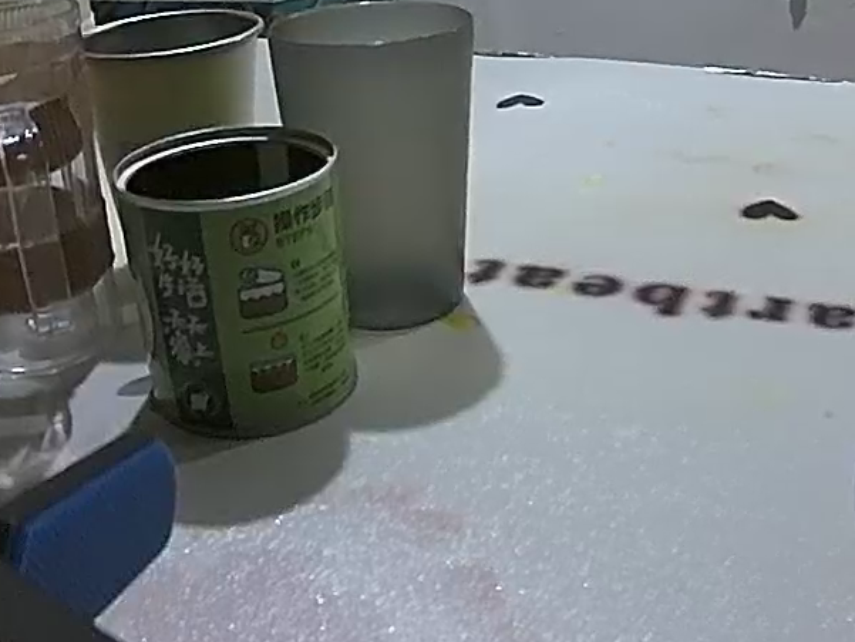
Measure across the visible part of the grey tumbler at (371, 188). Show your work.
True size ≈ 12.9 cm
Edge pixels: (371, 2), (371, 330)
Size in pixels = 330 - 2 = 328 px
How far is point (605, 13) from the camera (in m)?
1.368
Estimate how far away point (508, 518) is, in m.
0.288
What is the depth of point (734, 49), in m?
1.319
